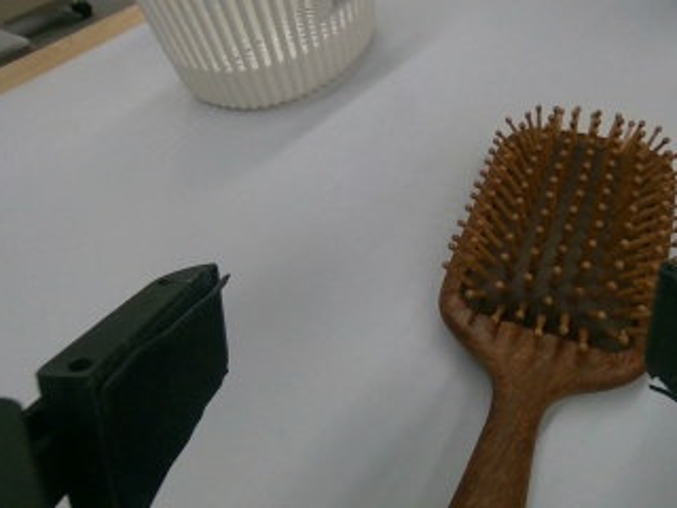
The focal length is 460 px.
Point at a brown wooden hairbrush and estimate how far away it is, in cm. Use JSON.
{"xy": [561, 248], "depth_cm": 16.5}
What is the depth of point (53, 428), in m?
0.06
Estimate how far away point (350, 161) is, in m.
0.26
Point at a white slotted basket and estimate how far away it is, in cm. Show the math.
Pixel: (254, 51)
Endpoints: (168, 53), (358, 53)
Size in the image = 358 - 168 = 190 px
Real size ~ 11.7 cm
Depth = focal length * real size / size in the image = 460 * 11.7 / 190 = 28.3 cm
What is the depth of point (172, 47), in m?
0.27
